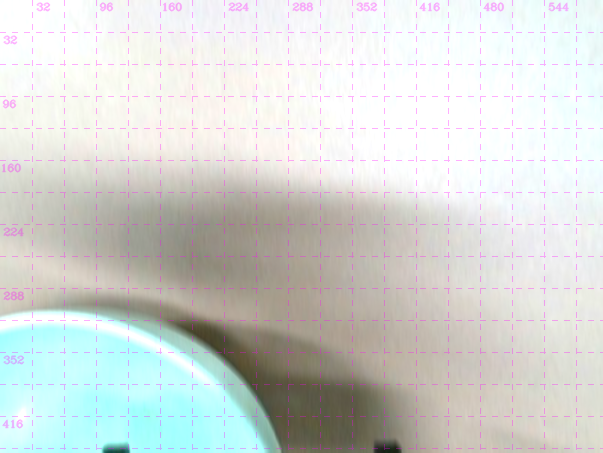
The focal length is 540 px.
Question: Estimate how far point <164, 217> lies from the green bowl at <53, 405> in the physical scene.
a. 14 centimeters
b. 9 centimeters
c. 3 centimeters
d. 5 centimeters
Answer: b

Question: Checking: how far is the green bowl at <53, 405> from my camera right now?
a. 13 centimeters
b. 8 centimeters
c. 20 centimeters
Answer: c

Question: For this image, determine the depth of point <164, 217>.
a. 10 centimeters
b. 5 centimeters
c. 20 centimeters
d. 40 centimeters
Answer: c

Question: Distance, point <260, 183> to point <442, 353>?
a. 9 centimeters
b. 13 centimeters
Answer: a

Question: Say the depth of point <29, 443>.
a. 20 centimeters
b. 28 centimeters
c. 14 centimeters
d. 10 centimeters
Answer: a

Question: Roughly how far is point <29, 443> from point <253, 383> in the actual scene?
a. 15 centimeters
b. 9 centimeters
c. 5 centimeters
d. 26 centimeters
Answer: b

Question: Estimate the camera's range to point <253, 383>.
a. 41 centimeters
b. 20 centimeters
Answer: b

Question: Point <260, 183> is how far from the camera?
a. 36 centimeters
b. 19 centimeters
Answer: b

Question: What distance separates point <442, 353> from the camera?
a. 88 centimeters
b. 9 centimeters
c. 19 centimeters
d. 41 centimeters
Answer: c

